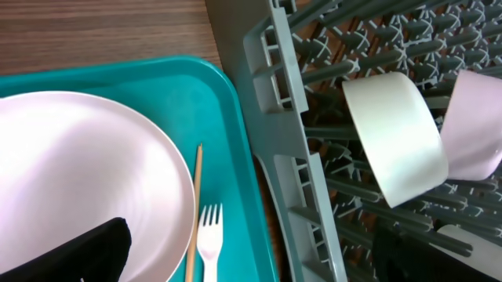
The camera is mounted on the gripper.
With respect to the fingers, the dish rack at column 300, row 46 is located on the right.
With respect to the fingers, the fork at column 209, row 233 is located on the left.
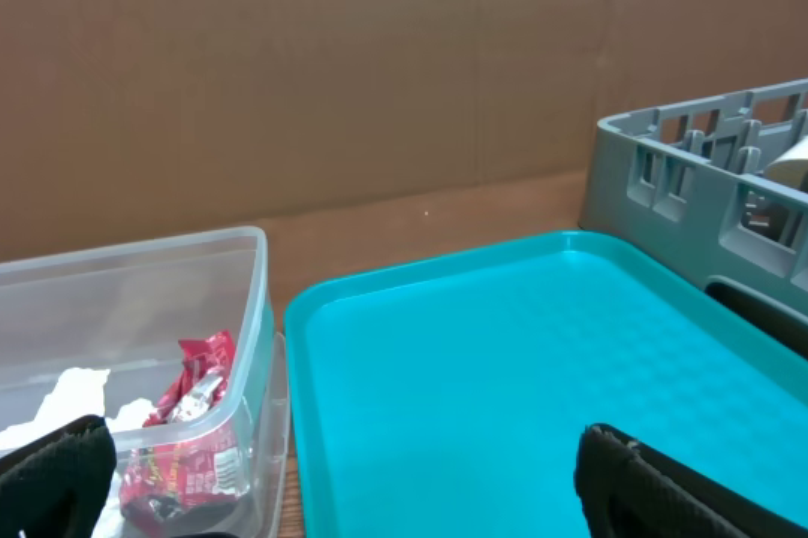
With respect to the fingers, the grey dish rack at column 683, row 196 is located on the right.
